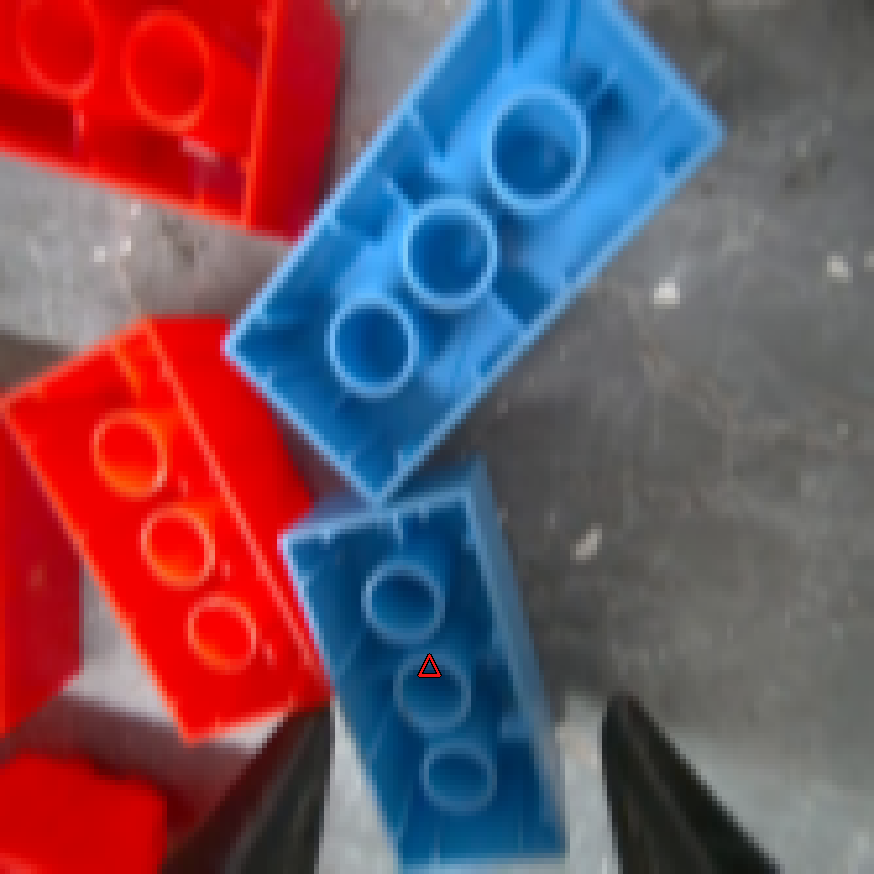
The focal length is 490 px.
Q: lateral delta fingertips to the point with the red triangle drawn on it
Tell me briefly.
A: Should be 0.6 centimetres left.
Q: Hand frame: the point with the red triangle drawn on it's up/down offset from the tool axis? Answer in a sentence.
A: That's 1.9 centimetres up, gripper frame.
